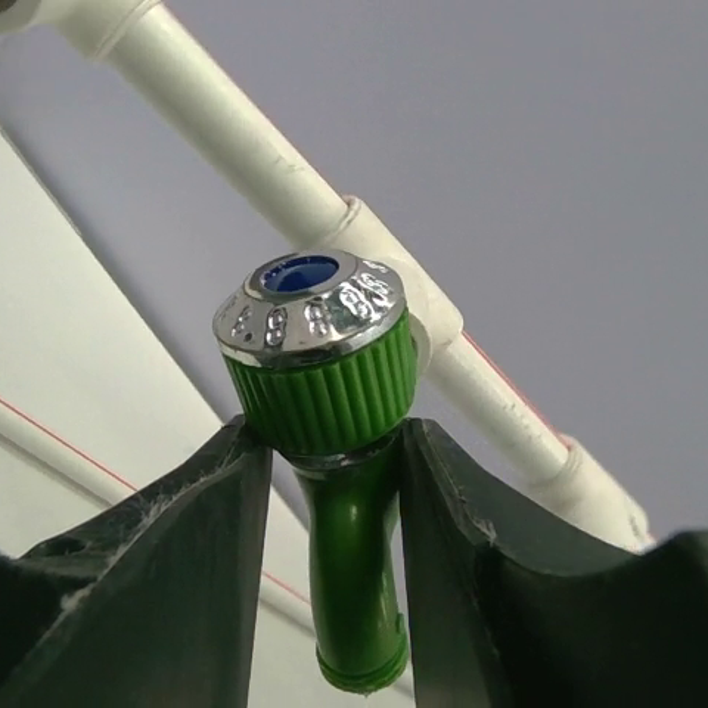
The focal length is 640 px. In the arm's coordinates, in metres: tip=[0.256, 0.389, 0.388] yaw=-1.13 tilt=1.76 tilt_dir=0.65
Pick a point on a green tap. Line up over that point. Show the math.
Green tap: at (311, 325)
Going straight down, the gripper lands: left of the picture
Gap right in the picture ≈ -0.032 m, ignoring height (the point only appears right of the landing spot because of the viewpoint)
Gap up in the picture ≈ -0.019 m
Picture right, in the arm's axes = (cos(yaw), sin(yaw)) = (cos(-1.13), sin(-1.13)) = (0.427, -0.904)
Picture up, in the arm's axes = (-sin(yaw), cos(yaw)) = (0.904, 0.427)
Move = gap right * picture right + gap up * picture up = -0.032 * (0.427, -0.904) + (-0.019) * (0.904, 0.427) = (-0.031, 0.021) m
Goal = tip + move = (0.256, 0.389) + (-0.031, 0.021) = (0.225, 0.410) m
Distance to move = sqrt((-0.031)^2 + 0.021^2) = 0.037 m
Lined up to begin with (within 0.02 m)? 0.037 >= 0.02, so no
